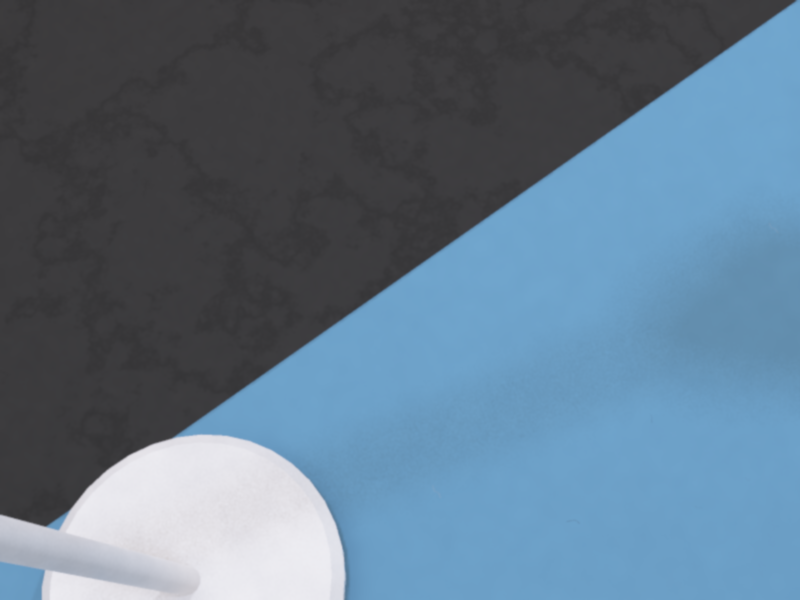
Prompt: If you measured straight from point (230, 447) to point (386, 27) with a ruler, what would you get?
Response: Around 129.5 centimeters.

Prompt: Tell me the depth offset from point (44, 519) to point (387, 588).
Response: Around -85.3 centimeters.

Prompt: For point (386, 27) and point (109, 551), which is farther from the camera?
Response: Point (386, 27).

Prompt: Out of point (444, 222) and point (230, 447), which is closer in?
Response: Point (230, 447).

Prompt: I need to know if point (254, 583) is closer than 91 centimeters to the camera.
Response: Yes.

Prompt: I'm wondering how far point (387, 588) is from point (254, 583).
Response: Around 5.7 centimeters.

